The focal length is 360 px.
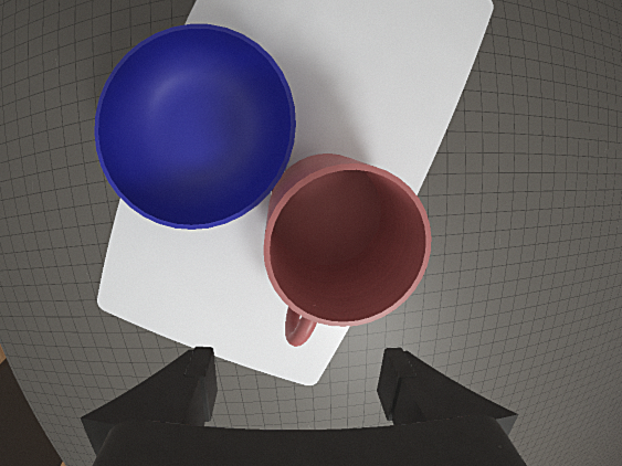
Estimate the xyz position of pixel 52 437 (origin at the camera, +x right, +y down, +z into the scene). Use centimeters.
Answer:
(-32.0, 25.6, 31.0)

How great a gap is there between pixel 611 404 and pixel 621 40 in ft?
1.726

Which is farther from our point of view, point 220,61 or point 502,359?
point 502,359

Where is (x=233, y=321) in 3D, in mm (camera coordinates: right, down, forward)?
(-63, 72, 280)

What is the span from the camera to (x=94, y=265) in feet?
0.848

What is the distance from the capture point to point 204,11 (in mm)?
214

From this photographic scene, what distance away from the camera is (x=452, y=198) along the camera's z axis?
270 mm

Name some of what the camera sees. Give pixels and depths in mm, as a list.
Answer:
- bowl (194,126): 233 mm
- mug (343,243): 266 mm

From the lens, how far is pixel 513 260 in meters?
0.291

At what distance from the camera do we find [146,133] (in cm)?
22.6

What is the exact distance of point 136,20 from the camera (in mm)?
211

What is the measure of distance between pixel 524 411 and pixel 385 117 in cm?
38.7

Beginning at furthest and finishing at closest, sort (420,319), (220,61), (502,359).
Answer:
(502,359)
(420,319)
(220,61)

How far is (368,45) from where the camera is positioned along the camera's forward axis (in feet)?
0.760

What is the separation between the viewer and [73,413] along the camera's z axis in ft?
0.984

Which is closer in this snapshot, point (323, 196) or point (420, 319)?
point (323, 196)

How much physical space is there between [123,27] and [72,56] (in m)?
0.048

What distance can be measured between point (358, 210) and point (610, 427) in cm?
63.8
